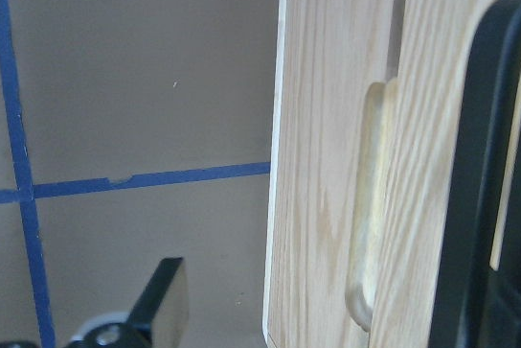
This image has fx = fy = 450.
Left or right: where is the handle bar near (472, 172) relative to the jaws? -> right
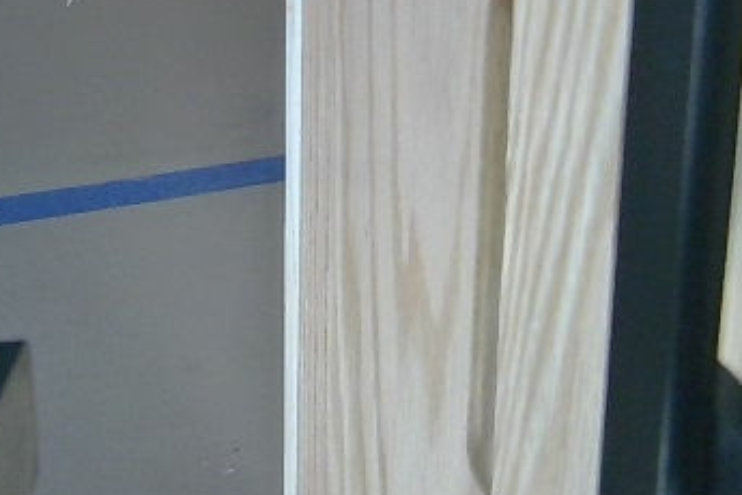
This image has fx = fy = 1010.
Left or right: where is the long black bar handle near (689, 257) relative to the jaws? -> right
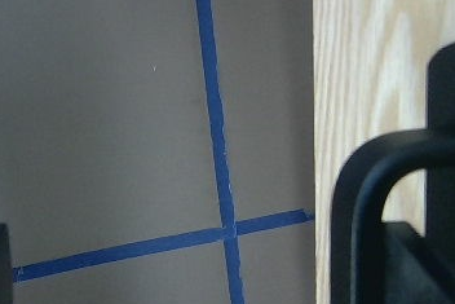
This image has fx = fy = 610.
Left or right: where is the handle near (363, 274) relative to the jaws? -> right
